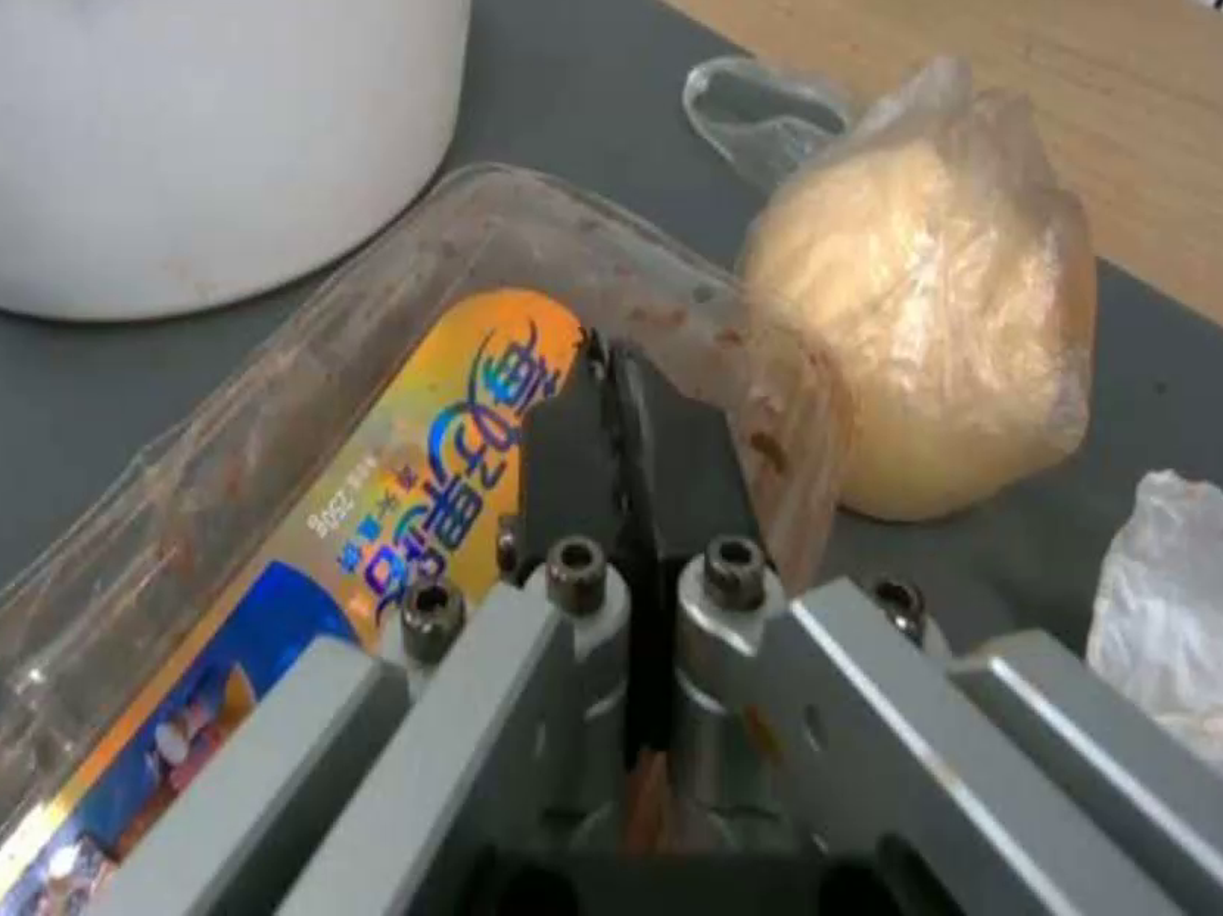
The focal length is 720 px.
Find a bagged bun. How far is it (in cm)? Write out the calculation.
Pixel: (927, 312)
Endpoints: (827, 346), (1086, 218)
Size in pixels = √((1086 − 827)² + (346 − 218)²) = 289 px
Physical size ≈ 6.5 cm
Depth = focal length × physical size ÷ size in pixels = 720 × 6.5 ÷ 289 = 16.2 cm
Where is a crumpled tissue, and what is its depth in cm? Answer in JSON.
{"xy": [1181, 591], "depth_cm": 12.7}
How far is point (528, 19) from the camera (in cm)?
34.3
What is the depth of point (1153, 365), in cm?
21.5
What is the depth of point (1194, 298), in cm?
24.0
